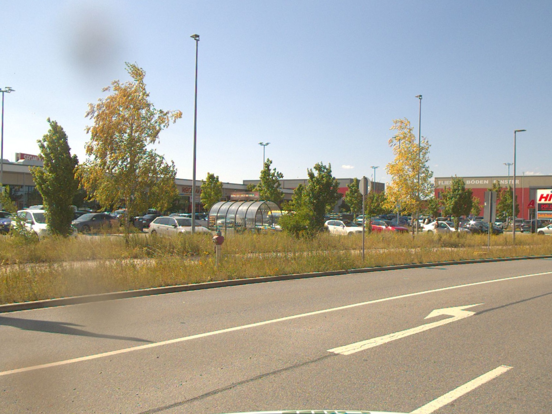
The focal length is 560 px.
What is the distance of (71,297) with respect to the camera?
960 cm

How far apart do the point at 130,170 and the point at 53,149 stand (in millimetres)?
6581

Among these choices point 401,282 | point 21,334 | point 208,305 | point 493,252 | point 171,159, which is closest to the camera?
point 21,334

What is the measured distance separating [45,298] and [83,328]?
8.26 feet

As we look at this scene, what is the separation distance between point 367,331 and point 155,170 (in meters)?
13.6

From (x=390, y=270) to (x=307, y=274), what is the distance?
3.00 meters

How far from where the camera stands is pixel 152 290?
10.9 metres

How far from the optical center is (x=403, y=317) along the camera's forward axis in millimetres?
8187

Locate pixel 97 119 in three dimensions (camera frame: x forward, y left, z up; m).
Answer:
(19.99, 6.34, 2.95)

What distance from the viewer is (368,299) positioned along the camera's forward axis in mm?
9943

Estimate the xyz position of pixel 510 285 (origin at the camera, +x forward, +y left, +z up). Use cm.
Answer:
(1214, -518, -166)

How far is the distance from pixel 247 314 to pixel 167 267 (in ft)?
15.7

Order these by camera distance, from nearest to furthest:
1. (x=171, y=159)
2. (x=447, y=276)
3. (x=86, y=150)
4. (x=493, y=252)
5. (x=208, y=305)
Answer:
1. (x=208, y=305)
2. (x=447, y=276)
3. (x=86, y=150)
4. (x=171, y=159)
5. (x=493, y=252)

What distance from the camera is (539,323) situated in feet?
26.0

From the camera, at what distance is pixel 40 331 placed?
7.23 meters

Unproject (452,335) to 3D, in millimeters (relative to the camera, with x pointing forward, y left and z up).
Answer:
(6963, -2224, -1545)

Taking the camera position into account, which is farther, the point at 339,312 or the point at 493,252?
the point at 493,252

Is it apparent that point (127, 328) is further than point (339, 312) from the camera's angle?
No

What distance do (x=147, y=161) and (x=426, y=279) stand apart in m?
11.1

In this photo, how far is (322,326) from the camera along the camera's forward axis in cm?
755

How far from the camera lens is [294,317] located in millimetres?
8117

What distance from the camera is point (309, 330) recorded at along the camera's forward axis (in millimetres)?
7352

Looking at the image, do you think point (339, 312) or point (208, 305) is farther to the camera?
point (208, 305)
